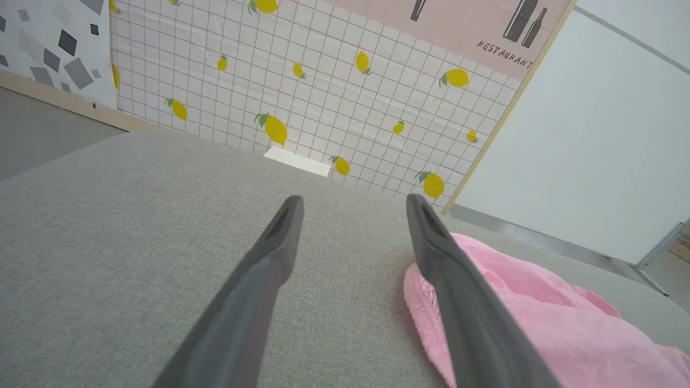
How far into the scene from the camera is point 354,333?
213mm

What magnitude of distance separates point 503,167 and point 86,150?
125.8 centimetres

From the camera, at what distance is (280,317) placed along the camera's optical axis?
206mm

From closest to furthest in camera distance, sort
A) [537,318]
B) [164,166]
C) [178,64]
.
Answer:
[537,318] < [164,166] < [178,64]

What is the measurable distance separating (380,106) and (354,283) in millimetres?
711

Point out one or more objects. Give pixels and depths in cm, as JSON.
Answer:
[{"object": "garment", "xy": [538, 324], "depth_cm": 22.9}]

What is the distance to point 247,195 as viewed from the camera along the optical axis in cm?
32.8

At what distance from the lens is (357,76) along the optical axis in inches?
32.62

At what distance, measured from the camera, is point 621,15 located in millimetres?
811

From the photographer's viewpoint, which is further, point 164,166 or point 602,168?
point 602,168

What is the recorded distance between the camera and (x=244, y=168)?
0.38 metres

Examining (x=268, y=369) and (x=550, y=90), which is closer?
(x=268, y=369)

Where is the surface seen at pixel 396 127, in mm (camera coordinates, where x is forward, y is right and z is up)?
(892, 179, 193)

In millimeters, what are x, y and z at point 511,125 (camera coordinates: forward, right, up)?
(1009, 650, 227)

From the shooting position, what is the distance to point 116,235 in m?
0.23

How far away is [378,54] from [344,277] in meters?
0.73

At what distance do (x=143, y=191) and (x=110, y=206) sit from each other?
0.04 m

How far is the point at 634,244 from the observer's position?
1211 mm
